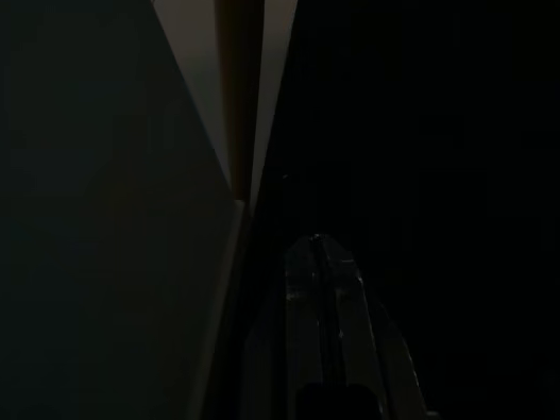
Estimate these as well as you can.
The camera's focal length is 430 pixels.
proximity winner the point at (218, 279) vs the point at (365, 328): the point at (365, 328)
direct distance the point at (238, 9)–the point at (399, 401): 41.8 cm
the point at (297, 298) z-depth: 8.3 cm
front-most of the point at (238, 161), the point at (399, 401): the point at (399, 401)
sensor-to-point at (238, 9) distance: 41.5 cm
the point at (370, 374) observed depth: 7.0 cm
